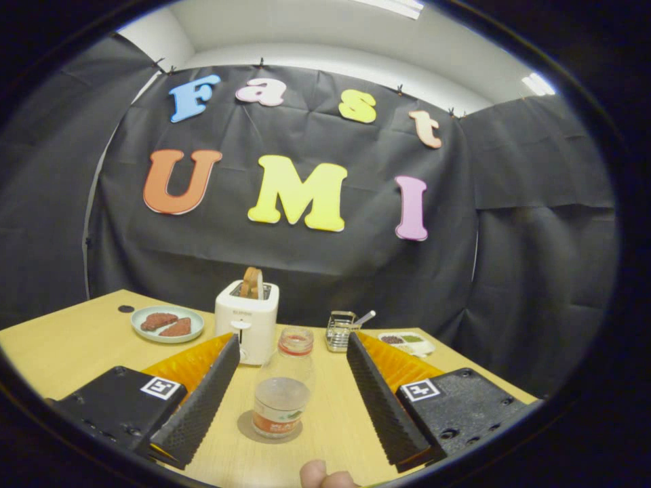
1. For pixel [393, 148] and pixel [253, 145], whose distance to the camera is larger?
pixel [393, 148]
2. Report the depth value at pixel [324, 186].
803 millimetres
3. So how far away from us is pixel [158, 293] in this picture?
629 millimetres
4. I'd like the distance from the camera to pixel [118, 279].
586 millimetres
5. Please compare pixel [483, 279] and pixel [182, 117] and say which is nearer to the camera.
pixel [182, 117]
